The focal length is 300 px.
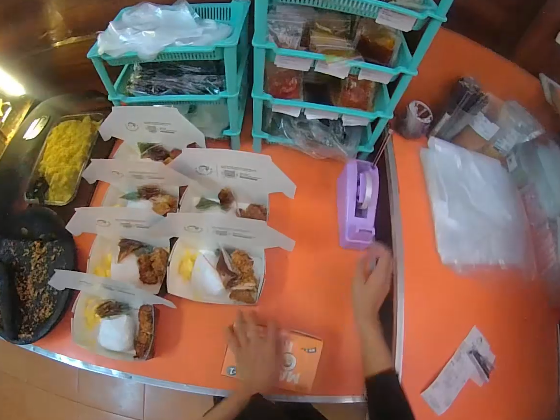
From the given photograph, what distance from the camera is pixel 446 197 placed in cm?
61.6

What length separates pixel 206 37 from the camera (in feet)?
1.672

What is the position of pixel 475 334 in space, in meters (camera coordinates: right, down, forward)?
(0.449, 0.263, 0.525)

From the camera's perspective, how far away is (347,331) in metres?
0.619

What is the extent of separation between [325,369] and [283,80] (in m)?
0.661

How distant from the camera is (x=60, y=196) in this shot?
65.1 cm

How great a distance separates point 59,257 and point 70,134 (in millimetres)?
377

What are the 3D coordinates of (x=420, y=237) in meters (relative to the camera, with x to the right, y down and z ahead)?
(0.307, 0.053, 0.603)

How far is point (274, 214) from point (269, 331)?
293mm

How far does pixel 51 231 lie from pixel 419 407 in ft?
3.132

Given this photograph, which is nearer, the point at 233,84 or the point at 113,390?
the point at 233,84

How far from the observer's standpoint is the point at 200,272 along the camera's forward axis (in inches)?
23.25

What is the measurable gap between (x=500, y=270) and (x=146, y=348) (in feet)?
2.725

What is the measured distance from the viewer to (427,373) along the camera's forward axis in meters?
0.497

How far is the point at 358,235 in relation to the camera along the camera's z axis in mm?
617

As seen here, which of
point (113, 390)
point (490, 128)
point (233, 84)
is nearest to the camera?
point (233, 84)

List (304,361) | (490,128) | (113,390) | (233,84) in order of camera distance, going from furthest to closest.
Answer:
1. (113,390)
2. (490,128)
3. (233,84)
4. (304,361)

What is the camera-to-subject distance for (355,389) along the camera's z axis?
58.3 centimetres

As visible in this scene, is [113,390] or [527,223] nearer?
[527,223]

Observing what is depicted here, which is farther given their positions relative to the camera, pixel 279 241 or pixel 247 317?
pixel 279 241

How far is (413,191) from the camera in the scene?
2.152ft

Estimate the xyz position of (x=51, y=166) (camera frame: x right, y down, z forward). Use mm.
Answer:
(-638, -150, 658)

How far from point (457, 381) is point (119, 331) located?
72.7 cm
